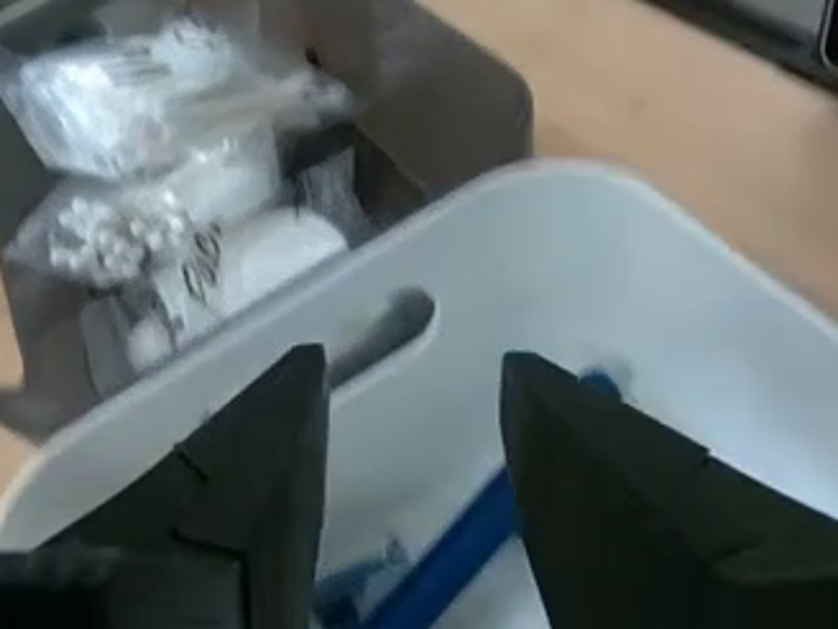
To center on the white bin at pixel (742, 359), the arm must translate right.
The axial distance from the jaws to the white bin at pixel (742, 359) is 20 mm.
